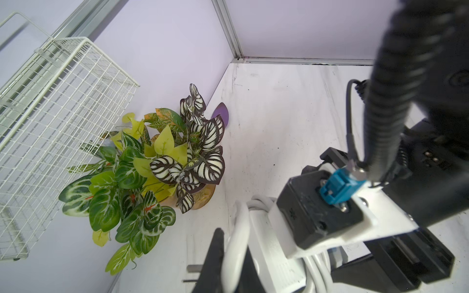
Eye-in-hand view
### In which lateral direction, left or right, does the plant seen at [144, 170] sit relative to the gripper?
Left.

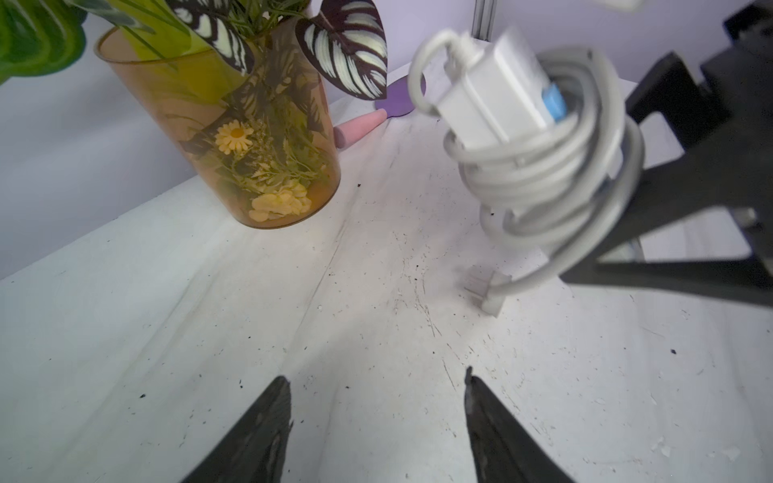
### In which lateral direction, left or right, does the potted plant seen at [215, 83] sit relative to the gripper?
Left.

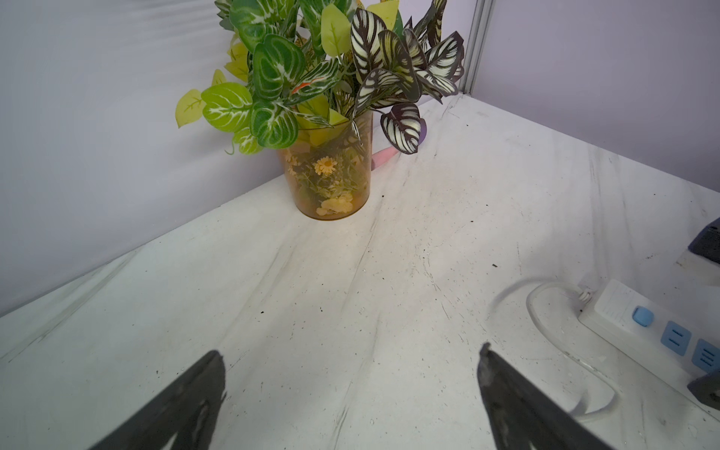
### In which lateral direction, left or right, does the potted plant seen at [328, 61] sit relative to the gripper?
Left.

